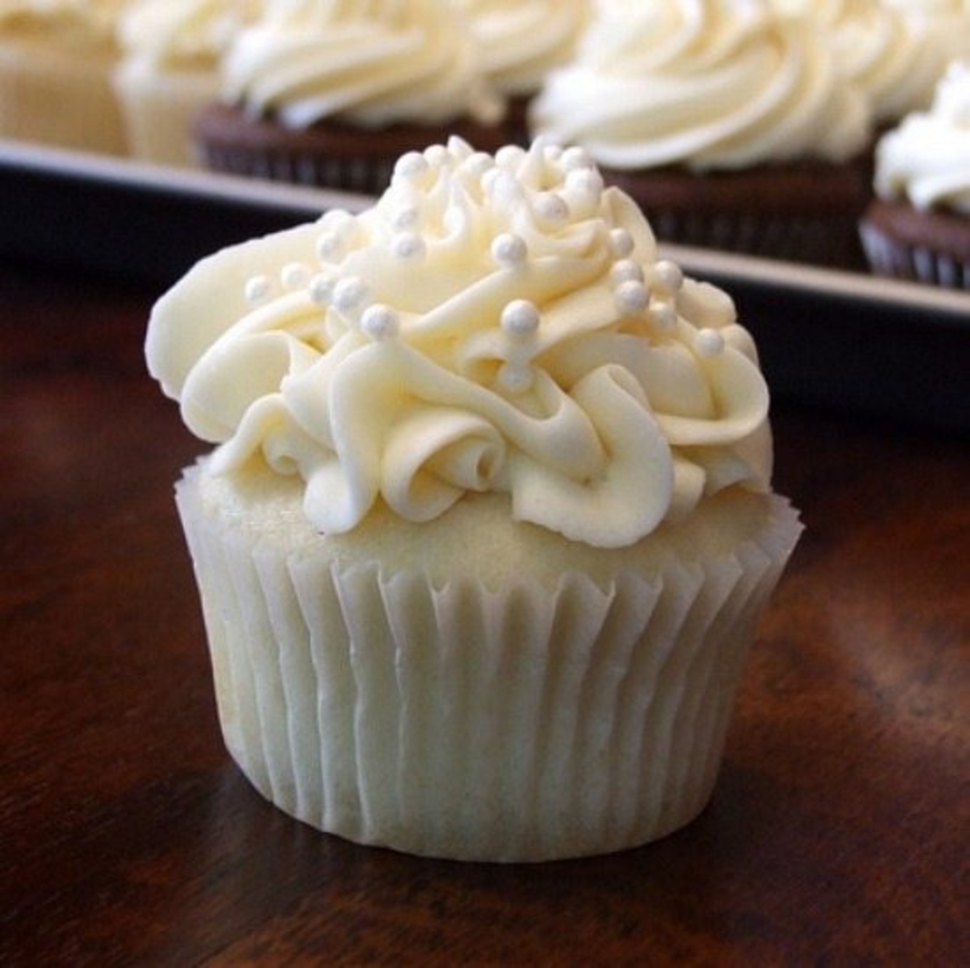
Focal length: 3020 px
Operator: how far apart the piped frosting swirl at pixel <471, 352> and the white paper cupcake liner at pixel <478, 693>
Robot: 3.7 cm.
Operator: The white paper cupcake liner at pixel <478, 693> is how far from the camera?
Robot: 32.5 cm.
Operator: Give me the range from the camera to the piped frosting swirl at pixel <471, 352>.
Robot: 32.0 cm.
